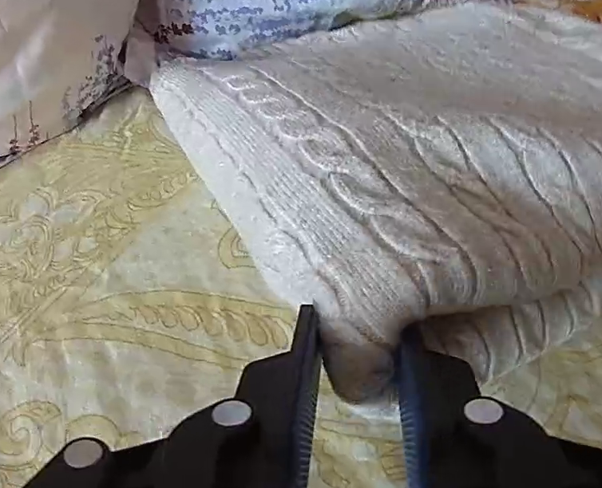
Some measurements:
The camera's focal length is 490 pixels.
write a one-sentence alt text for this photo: a black robot gripper pinches the corner of a folded cream cable-knit item on a yellow patterned bedspread.
I need the actual distance from point <212, 415> to the folded sweater located at <462, 166>, not the on-screen one. (Unit: millimetres) Just the number. 108
Find the depth of point <498, 196>. (Unit: millimetres) Just the number. 139
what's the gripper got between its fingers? a corner of the cream knitted fabric
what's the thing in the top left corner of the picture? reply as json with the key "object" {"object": "pillow"}
Tell me the distance from the viewpoint to the folded sweater located at <462, 166>. (Unit: millimetres) Just the number. 148
